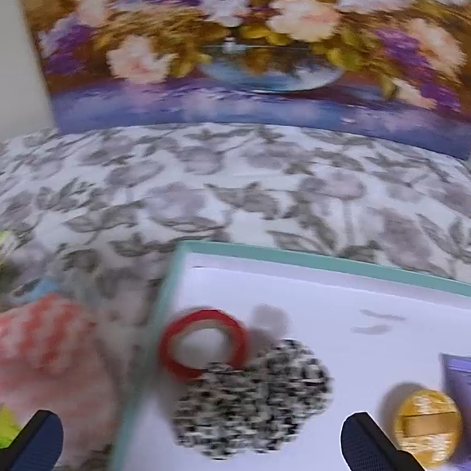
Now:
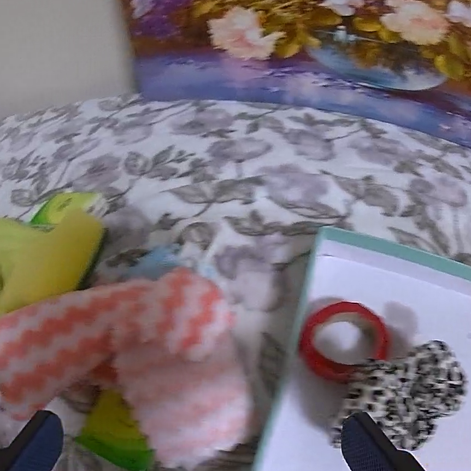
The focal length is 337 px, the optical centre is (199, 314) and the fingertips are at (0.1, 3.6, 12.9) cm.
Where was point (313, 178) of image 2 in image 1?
[193, 194]
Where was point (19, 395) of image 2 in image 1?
out of view
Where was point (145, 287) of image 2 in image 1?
[14, 314]
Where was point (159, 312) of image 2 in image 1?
[20, 334]
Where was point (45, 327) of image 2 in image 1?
out of view
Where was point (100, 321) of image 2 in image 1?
out of view
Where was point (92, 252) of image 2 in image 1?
out of view
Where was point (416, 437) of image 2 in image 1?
[269, 437]
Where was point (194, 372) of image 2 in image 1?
[63, 384]
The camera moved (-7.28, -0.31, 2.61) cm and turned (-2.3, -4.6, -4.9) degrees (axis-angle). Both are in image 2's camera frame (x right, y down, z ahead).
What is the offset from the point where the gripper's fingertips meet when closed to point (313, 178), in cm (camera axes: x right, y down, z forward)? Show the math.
Same point in image 1: (193, 194)
Lens distortion: too large to triangulate
Depth by eye ≈ 26.6 cm
Right of the camera ≈ 10.1 cm
Down from the camera ≈ -12.0 cm
Offset = (right, down, depth) - fingertips = (10.1, -12.0, 26.6) - (0.1, 3.6, 12.9) = (10.0, -15.6, 13.7) cm
Would the fingertips close on that exact spot? no
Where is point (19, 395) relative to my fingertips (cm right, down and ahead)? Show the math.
Same point in image 1: out of view, so can't triangulate
Depth by eye ≈ 14.8 cm
Right of the camera ≈ -9.0 cm
Down from the camera ≈ 4.1 cm
Offset = (right, down, depth) - fingertips = (-9.0, 4.1, 14.8) - (0.1, 3.6, 12.9) = (-9.1, 0.5, 1.9) cm
Would the fingertips close on that exact spot? no
